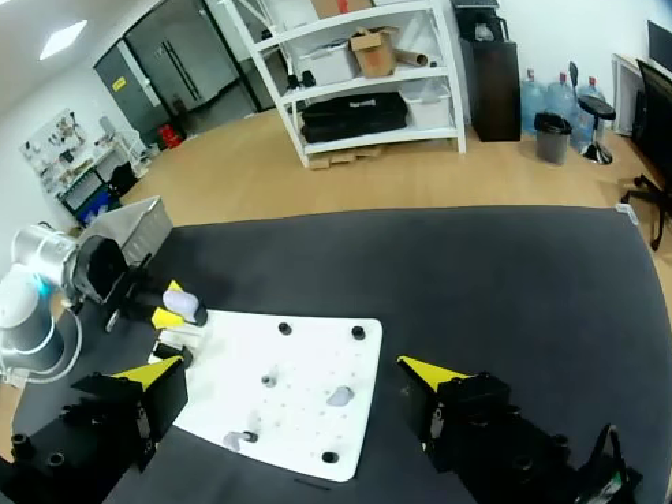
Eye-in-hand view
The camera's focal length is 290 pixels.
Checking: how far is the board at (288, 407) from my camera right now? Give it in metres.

Its depth is about 0.241 metres.

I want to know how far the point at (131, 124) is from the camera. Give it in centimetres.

It's about 355.1 centimetres away.

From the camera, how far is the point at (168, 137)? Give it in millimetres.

It's 3762 millimetres away.

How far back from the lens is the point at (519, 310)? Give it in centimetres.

24.6 centimetres or so.

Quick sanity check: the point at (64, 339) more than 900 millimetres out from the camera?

no

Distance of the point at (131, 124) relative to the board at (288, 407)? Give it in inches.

Estimated: 203.6 inches.

